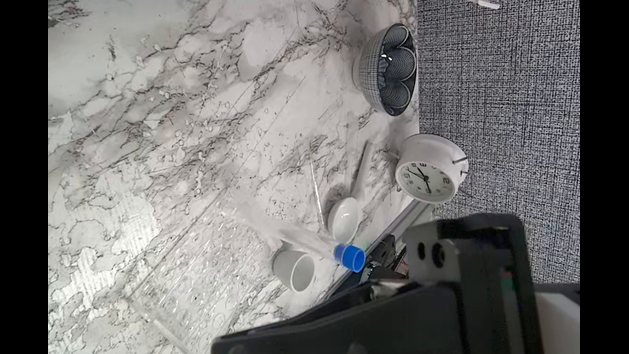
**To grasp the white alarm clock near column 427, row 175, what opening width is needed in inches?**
4.0 inches.

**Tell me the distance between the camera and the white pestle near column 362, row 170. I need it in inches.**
21.7 inches.

